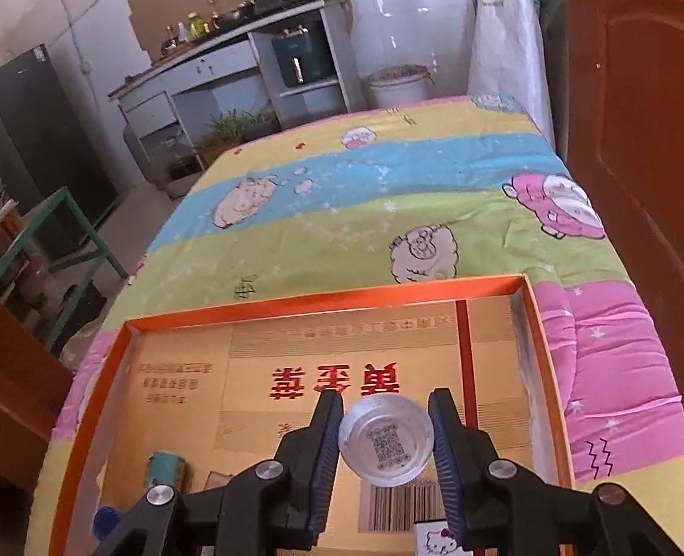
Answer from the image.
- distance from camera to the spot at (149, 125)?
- Close to 160.4 cm.
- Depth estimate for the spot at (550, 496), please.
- Maybe 5.8 cm.
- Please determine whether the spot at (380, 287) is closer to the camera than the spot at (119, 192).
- Yes.
